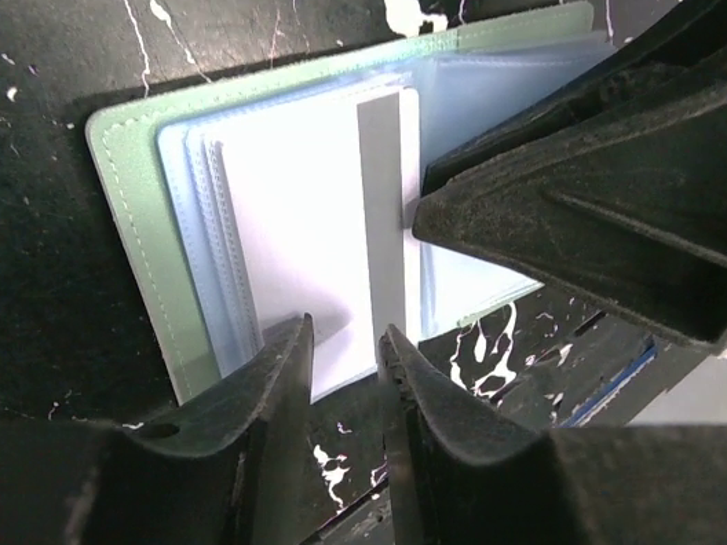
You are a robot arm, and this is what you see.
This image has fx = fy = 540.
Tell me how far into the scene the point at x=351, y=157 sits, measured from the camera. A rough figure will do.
14 centimeters
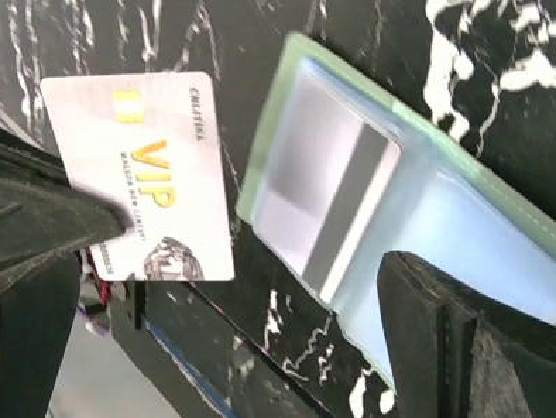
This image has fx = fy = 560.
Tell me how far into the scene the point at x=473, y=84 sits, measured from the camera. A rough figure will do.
19 centimeters
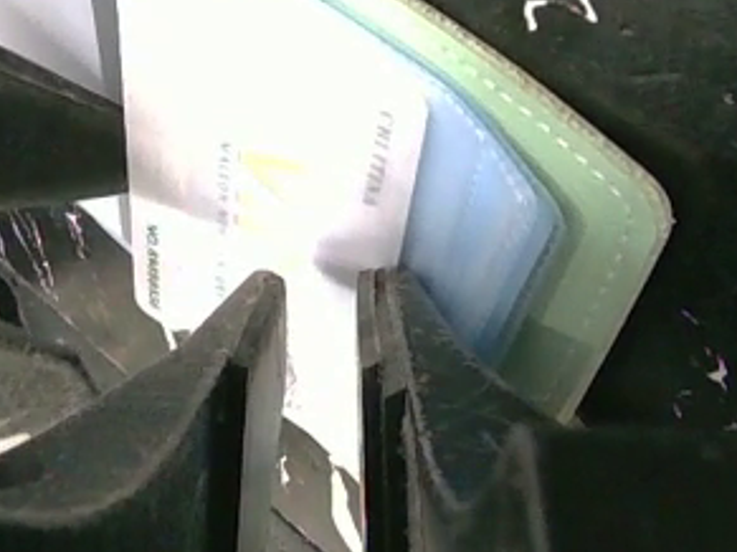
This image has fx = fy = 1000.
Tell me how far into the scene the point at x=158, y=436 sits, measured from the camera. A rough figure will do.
8 centimeters
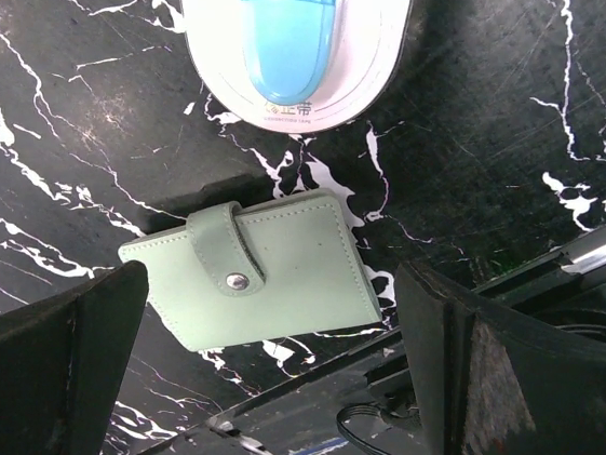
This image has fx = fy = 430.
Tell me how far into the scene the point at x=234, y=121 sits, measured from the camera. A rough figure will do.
16 centimeters
